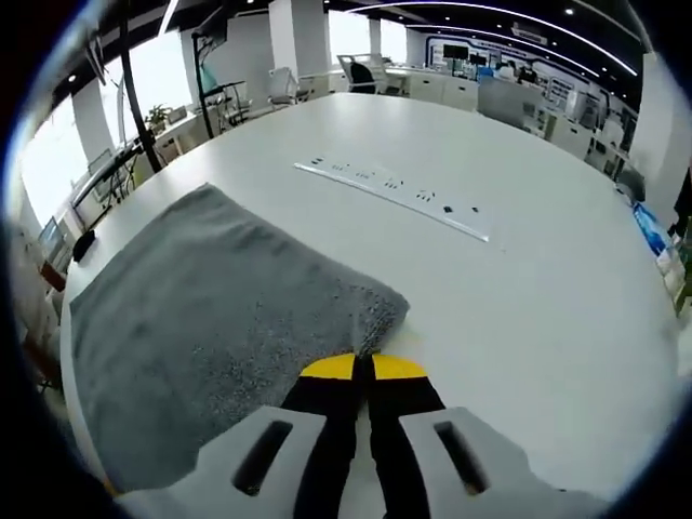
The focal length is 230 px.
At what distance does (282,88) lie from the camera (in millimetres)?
2366

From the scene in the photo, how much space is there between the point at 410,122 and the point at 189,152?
0.60 m

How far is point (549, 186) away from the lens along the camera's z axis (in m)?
0.27

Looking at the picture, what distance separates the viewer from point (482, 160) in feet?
1.03

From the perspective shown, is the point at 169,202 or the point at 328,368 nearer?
the point at 328,368

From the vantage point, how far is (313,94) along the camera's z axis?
3.09m

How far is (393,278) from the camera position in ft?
0.57

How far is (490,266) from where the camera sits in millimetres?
175

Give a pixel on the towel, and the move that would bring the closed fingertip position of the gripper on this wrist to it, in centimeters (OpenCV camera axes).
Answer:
[204,292], offset (-13.2, -2.4, 2.2)

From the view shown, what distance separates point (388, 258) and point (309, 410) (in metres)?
0.14

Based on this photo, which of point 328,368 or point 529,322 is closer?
point 328,368

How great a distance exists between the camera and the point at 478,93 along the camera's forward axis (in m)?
1.43

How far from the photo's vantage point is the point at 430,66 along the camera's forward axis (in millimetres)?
4252

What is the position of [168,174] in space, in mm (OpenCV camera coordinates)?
(-468, -192, 394)

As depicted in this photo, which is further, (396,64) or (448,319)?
(396,64)

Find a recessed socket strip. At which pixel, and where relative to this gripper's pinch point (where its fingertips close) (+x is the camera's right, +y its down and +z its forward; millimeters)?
(395, 195), offset (30, -119, 119)

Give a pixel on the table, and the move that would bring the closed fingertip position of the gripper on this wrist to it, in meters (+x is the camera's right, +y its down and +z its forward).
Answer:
[519, 292], offset (0.124, -0.022, 0.027)

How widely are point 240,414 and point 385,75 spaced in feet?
9.15

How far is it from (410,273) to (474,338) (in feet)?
0.23

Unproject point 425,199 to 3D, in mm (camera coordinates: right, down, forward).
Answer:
(74, -58, 239)
